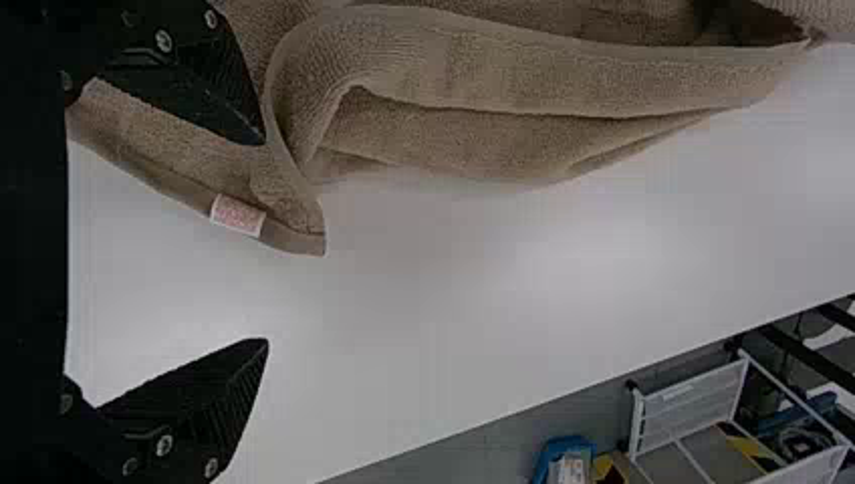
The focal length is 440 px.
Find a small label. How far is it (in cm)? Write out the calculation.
Pixel: (238, 214)
Edge pixels: (213, 207), (262, 224)
Apparent span = √((262 - 213)² + (224 - 207)²) = 52 px
True span ≈ 2.7 cm
Distance from the camera = focal length · true span / apparent span = 440 · 2.7 / 52 = 22.8 cm
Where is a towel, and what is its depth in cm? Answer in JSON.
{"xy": [454, 71], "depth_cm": 23.7}
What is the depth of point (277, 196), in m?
0.25
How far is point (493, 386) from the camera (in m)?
0.39
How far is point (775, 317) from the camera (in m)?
0.48
